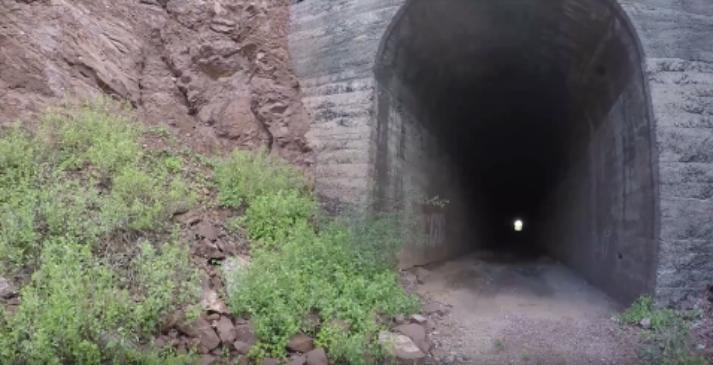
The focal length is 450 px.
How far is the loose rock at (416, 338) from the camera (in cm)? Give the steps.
Edge pixels: (393, 328), (427, 352)
True size ~ 41.9 cm
Size in pixels = sqrt((427 - 393)**2 + (352 - 328)**2) = 42 px
Distance from the camera = focal length * true size / size in pixels = 450 * 41.9 / 42 = 448.9 cm
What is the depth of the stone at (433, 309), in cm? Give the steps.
Edge pixels: (422, 310), (444, 308)
True size ~ 27.4 cm
Size in pixels = sqrt((444 - 422)**2 + (310 - 308)**2) = 22 px
Distance from the camera = focal length * true size / size in pixels = 450 * 27.4 / 22 = 560.5 cm
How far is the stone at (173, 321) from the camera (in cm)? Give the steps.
Edge pixels: (160, 328), (183, 313)
True size ~ 22.0 cm
Size in pixels = sqrt((183 - 160)**2 + (328 - 313)**2) = 27 px
Distance from the camera = focal length * true size / size in pixels = 450 * 22.0 / 27 = 366.7 cm
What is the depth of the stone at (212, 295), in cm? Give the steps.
Edge pixels: (203, 280), (227, 313)
True size ~ 36.6 cm
Size in pixels = sqrt((227 - 203)**2 + (313 - 280)**2) = 41 px
Distance from the camera = focal length * true size / size in pixels = 450 * 36.6 / 41 = 401.7 cm
